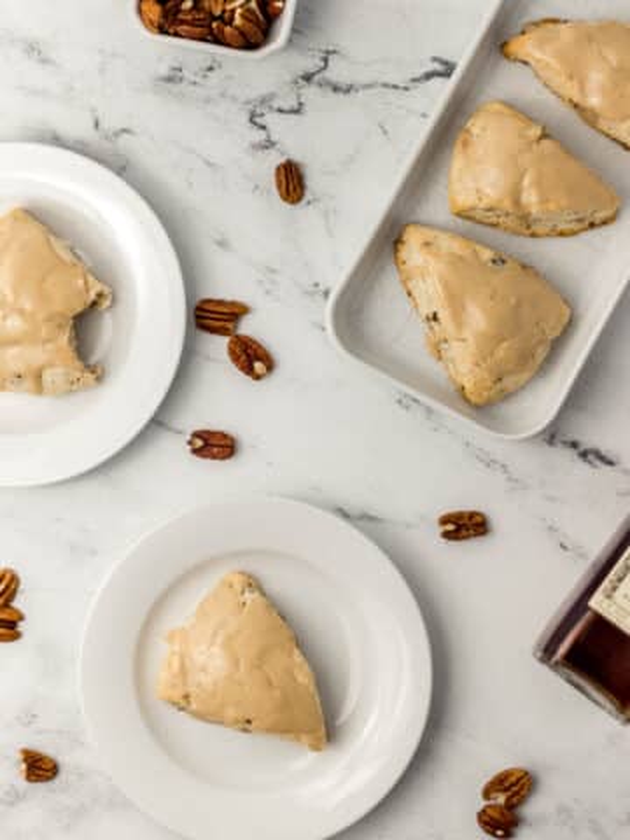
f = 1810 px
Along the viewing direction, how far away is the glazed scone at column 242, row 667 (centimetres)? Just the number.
101.9
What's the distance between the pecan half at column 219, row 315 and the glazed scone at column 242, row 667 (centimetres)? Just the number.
20.1
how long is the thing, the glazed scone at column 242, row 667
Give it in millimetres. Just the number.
104
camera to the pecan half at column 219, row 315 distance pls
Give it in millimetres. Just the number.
1043
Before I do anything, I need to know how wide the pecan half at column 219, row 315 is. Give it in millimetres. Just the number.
20
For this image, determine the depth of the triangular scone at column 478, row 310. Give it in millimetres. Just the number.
997
